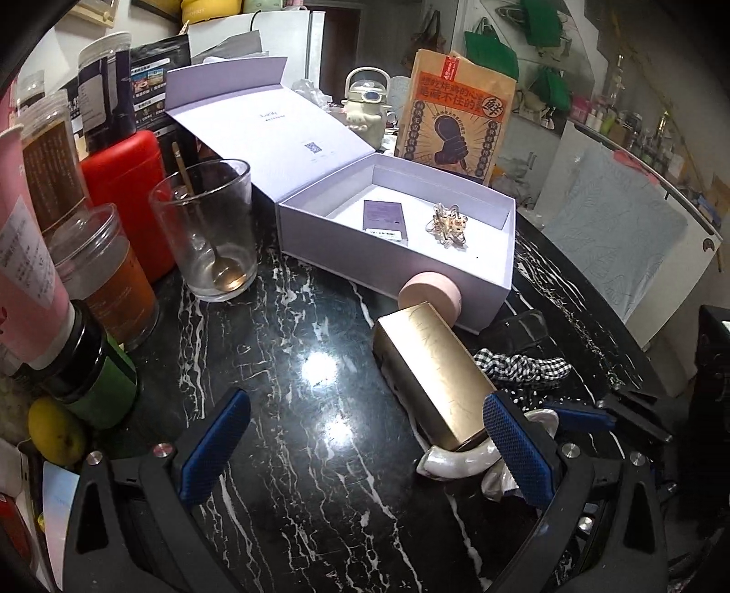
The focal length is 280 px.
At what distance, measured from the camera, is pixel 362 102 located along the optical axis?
1.479 ft

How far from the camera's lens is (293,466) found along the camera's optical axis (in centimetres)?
15.2

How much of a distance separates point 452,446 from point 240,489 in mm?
132

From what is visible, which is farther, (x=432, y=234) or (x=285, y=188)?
(x=432, y=234)

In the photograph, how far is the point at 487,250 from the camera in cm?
32.4

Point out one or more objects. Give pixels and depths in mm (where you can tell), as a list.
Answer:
- open box (475, 278): 203 mm
- gold case (434, 374): 164 mm
- glass (205, 228)

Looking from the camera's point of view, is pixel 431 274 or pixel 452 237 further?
pixel 452 237

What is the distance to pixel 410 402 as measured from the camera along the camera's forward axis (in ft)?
0.59

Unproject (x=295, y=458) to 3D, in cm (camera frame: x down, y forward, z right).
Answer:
(9.4, 15.6, -4.3)

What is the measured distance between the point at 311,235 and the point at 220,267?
0.09 metres

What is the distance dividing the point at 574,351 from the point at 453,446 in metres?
0.20

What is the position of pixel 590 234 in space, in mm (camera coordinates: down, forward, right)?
(-233, 641, 705)

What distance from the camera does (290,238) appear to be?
268mm

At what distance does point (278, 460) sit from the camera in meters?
0.15

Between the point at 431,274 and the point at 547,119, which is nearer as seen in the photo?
the point at 431,274

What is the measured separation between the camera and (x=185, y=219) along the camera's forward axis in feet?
0.52

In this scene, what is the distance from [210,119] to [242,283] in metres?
0.21

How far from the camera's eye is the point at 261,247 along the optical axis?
0.955ft
